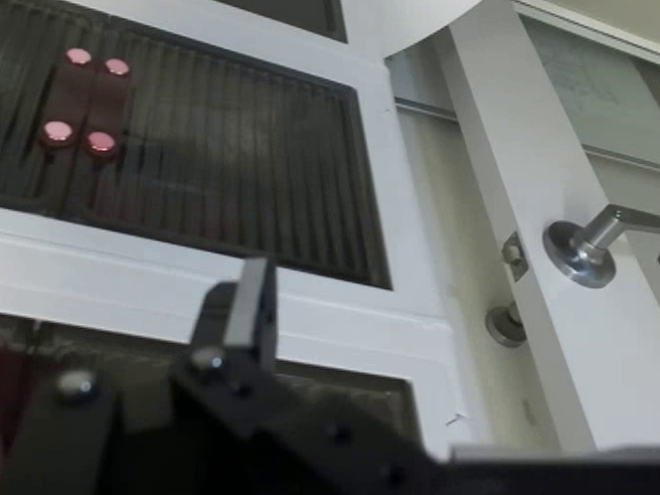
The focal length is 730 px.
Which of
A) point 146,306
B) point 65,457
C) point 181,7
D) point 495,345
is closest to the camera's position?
point 65,457

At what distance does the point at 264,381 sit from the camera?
4.48 inches

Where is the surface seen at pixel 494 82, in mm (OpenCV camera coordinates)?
(223, -223, 975)

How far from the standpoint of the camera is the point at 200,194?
1.408 ft

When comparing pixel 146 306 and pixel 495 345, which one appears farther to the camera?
pixel 495 345

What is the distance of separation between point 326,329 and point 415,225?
11.4 cm

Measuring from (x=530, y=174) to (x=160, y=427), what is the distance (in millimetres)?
816

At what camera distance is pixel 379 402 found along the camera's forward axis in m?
0.38

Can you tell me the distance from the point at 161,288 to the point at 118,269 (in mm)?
24

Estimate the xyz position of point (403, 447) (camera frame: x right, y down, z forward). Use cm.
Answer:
(0.9, 2.5, 9.2)

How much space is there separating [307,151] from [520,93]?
0.59 m

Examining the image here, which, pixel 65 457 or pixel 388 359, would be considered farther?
pixel 388 359

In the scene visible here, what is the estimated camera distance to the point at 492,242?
2.883ft

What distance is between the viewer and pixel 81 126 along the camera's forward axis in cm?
42.0

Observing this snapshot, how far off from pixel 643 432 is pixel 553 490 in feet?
2.14

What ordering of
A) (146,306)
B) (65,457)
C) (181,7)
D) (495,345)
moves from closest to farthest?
(65,457) → (146,306) → (181,7) → (495,345)

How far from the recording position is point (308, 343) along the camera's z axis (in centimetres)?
38.5

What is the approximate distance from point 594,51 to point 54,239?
1220 millimetres

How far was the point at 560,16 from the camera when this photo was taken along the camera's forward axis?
1263mm

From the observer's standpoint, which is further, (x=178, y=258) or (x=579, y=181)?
(x=579, y=181)

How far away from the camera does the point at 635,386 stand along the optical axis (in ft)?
2.34

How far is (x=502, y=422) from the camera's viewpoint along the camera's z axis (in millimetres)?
722

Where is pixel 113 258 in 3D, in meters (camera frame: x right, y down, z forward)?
(-0.112, 0.006, 0.379)
